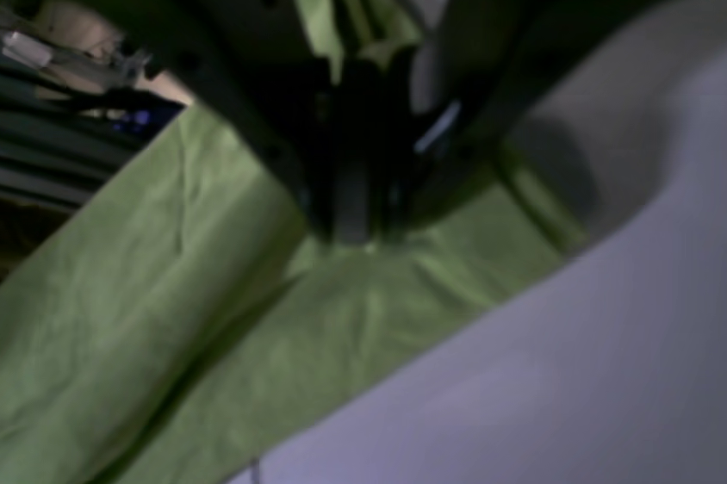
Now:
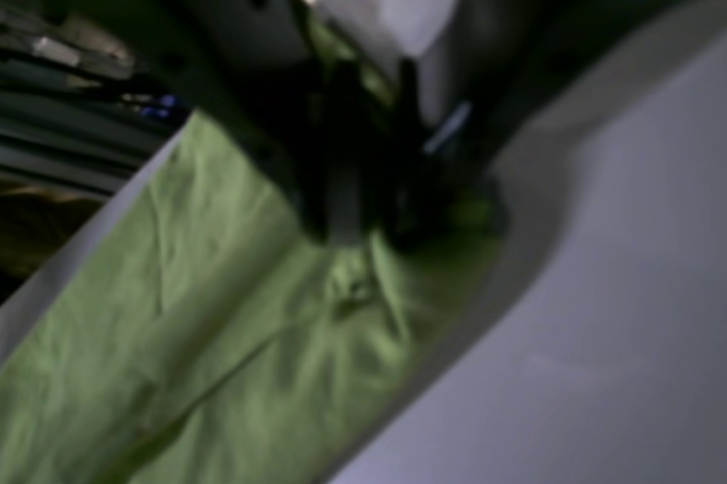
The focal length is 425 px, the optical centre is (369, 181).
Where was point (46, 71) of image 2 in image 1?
[12, 82]
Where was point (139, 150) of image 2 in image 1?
[106, 163]
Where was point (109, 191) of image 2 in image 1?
[70, 204]
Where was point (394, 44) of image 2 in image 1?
hidden
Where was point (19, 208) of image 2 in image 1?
out of view
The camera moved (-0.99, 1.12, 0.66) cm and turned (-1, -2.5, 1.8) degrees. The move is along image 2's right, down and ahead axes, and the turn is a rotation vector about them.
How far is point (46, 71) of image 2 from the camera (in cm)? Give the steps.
In image 1: (12, 82)
Lens distortion: too large to triangulate
Depth by eye ≈ 35.2 cm
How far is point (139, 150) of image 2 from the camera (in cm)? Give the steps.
In image 1: (106, 163)
Lens distortion: too large to triangulate
Depth by eye ≈ 38.9 cm
